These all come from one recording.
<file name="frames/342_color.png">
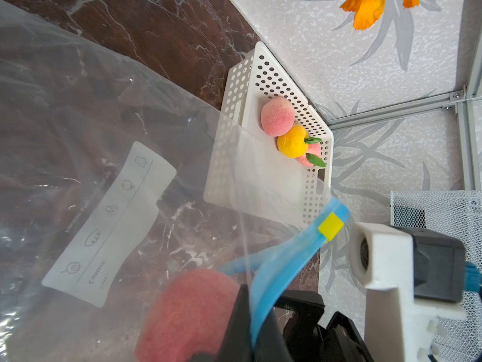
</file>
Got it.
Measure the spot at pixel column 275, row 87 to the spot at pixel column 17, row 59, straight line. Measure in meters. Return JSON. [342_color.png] {"value_m": 0.354}
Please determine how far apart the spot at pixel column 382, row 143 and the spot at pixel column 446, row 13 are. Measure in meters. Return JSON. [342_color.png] {"value_m": 0.358}
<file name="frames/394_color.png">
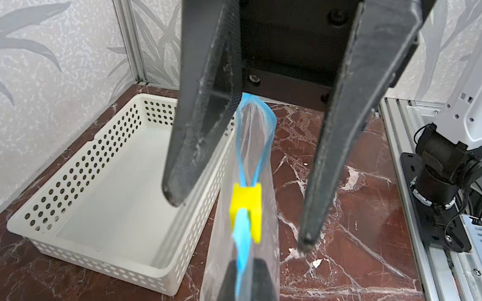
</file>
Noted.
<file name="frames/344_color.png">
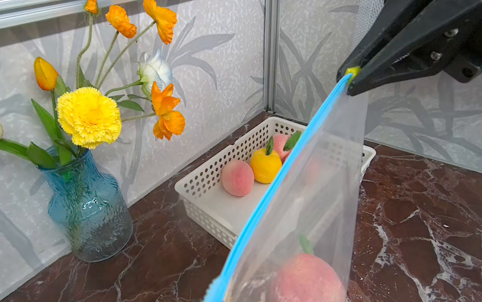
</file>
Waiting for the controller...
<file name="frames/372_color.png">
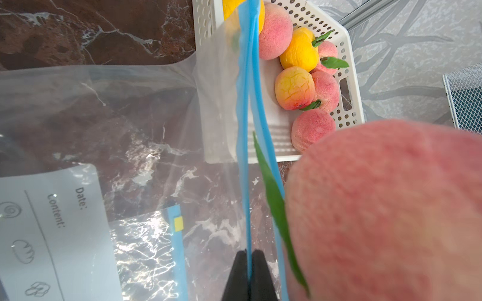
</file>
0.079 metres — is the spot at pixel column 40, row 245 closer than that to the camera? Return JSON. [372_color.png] {"value": false}
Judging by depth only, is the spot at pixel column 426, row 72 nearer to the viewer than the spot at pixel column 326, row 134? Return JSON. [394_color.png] {"value": false}
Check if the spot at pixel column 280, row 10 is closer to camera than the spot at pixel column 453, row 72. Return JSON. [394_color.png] {"value": true}
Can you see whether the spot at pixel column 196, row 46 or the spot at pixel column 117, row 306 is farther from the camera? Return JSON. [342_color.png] {"value": "spot at pixel column 196, row 46"}
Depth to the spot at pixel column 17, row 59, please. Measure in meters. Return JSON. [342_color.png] {"value_m": 0.195}
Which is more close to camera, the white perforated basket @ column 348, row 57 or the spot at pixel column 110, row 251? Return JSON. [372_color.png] {"value": "spot at pixel column 110, row 251"}
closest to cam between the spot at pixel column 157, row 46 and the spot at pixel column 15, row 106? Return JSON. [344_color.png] {"value": "spot at pixel column 15, row 106"}
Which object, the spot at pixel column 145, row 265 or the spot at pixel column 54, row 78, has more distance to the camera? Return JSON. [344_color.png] {"value": "spot at pixel column 145, row 265"}
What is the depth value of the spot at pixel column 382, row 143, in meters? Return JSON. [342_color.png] {"value_m": 0.669}
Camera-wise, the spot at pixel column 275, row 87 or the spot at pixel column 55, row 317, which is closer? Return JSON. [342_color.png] {"value": "spot at pixel column 55, row 317"}
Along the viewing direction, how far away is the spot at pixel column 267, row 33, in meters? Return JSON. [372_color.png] {"value_m": 0.305}
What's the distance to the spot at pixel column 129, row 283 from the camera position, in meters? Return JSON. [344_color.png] {"value_m": 0.410}
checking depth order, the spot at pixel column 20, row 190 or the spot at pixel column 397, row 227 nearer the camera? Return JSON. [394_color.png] {"value": "spot at pixel column 397, row 227"}
